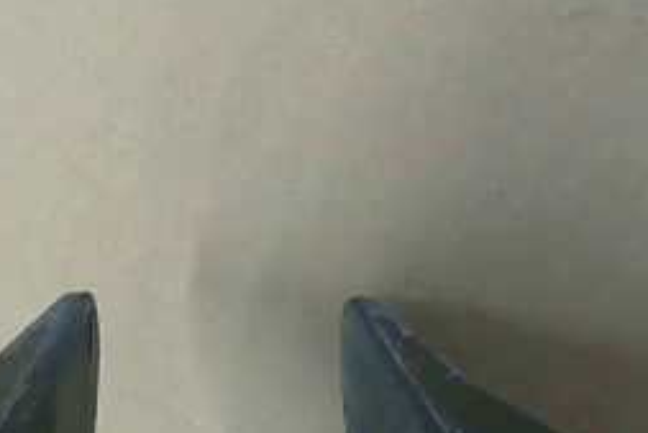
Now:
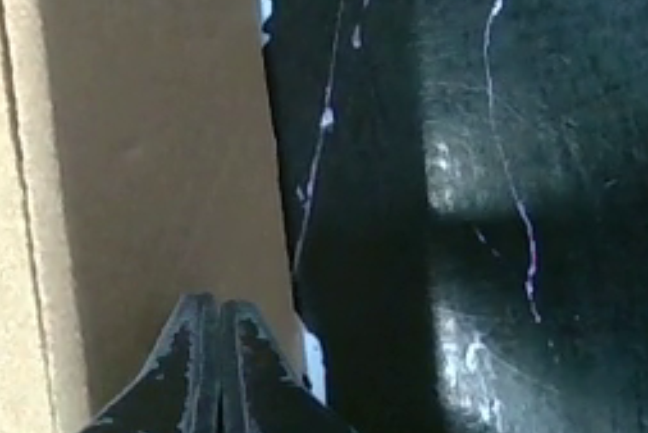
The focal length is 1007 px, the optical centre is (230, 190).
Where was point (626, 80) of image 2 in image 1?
out of view
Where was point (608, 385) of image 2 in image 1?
out of view
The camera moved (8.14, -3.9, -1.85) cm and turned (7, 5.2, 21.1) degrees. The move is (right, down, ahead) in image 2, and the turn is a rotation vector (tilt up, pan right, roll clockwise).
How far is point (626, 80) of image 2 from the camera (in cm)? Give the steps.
Same point in image 1: out of view, so can't triangulate
Depth: about 14.9 cm
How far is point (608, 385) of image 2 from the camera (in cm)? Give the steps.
Same point in image 1: out of view, so can't triangulate
Depth: about 15.6 cm
